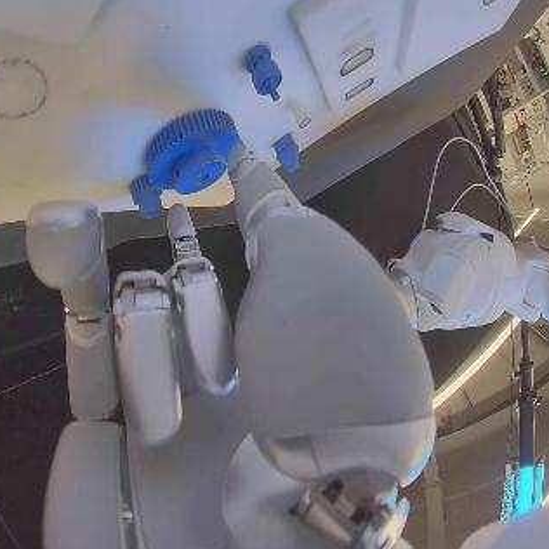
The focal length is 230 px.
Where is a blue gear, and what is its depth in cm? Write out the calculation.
Position in the image: (193, 150)
Opposite edges: (148, 175), (235, 131)
Size in the image = √((235 - 148)² + (175 - 131)²) = 97 px
Physical size ≈ 5.4 cm
Depth = focal length · physical size / size in the image = 230 · 5.4 / 97 = 12.8 cm
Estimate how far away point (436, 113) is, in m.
0.358
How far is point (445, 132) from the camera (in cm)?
49.1
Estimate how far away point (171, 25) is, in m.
0.065
